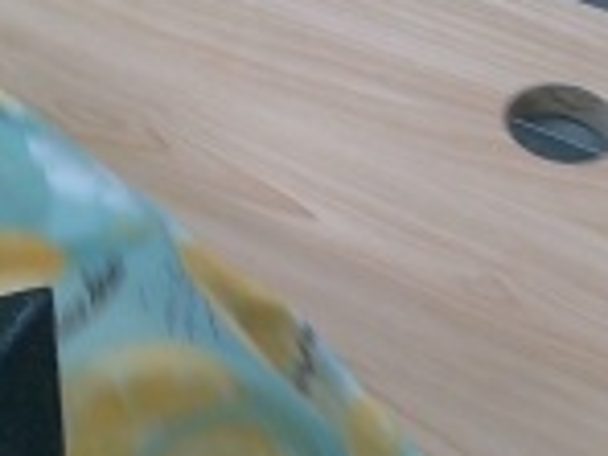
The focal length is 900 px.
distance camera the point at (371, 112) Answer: about 39.2 centimeters
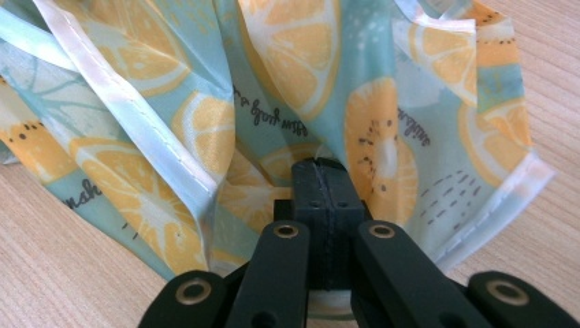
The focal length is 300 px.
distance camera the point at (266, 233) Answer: about 7.1 centimeters
